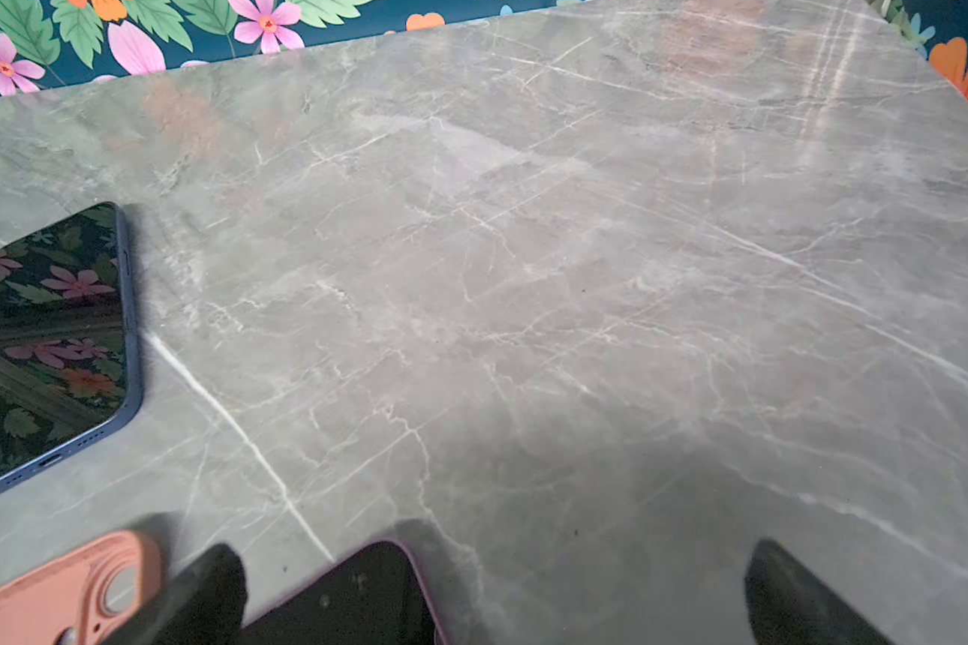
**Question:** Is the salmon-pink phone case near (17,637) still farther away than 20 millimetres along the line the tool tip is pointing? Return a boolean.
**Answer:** true

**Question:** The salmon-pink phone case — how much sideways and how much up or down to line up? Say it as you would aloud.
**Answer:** left by one hundred fifty-two millimetres, down by eighty-three millimetres

